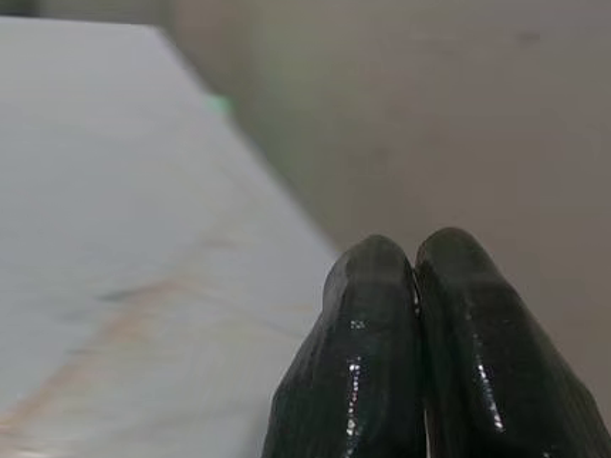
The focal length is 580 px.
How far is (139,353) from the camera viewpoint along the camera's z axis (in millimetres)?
245

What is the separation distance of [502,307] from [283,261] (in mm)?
251

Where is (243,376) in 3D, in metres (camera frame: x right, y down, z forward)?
(-0.025, 0.059, 0.237)

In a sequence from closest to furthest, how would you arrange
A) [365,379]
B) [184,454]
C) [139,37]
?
[365,379] → [184,454] → [139,37]

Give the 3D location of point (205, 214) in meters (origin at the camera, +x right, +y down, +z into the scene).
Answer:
(-0.061, -0.009, 0.360)

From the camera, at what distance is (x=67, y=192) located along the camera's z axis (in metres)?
0.371

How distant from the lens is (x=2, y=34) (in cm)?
92.8

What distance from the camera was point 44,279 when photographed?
0.934ft

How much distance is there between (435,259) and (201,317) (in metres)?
0.199

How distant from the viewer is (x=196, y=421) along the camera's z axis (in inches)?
8.51

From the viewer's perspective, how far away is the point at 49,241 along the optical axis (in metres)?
0.316

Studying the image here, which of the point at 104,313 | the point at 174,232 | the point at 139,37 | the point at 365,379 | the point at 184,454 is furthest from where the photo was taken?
the point at 139,37

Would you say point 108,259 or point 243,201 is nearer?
point 108,259

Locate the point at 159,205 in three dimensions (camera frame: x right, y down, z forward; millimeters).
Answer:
(-89, -15, 365)

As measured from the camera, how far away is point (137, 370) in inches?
9.31

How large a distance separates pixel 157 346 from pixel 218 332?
2.6 centimetres

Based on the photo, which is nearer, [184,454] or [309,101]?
[184,454]

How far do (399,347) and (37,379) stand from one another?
20.3cm

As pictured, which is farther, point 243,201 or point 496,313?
point 243,201

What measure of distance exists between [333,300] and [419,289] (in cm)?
1.6

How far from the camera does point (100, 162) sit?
0.416 meters

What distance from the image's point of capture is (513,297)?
0.071 meters

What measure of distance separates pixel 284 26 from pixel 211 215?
605 millimetres
